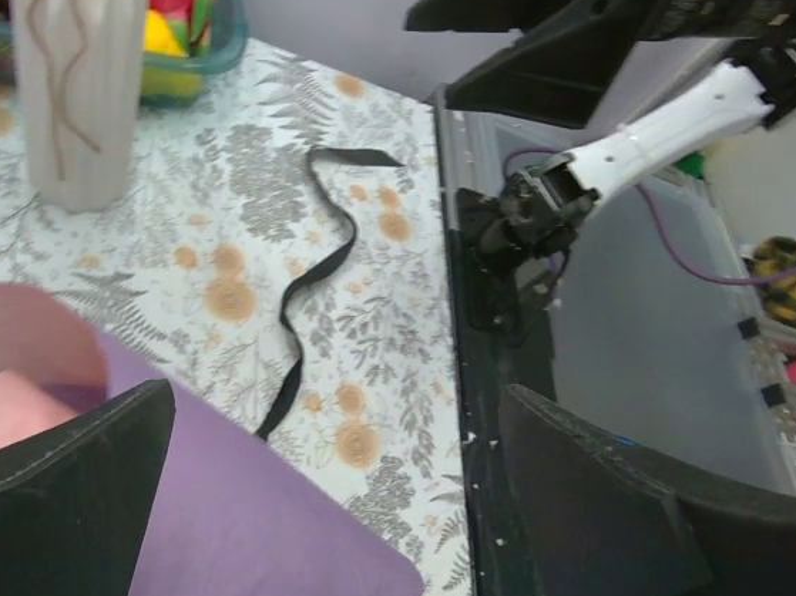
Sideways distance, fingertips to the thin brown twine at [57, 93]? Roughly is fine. The off-center distance of the thin brown twine at [57, 93] from the gripper centerline is 0.19 m to the left.
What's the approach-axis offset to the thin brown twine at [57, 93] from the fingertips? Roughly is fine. The gripper's remaining advance to be level with the thin brown twine at [57, 93] is 0.27 m.
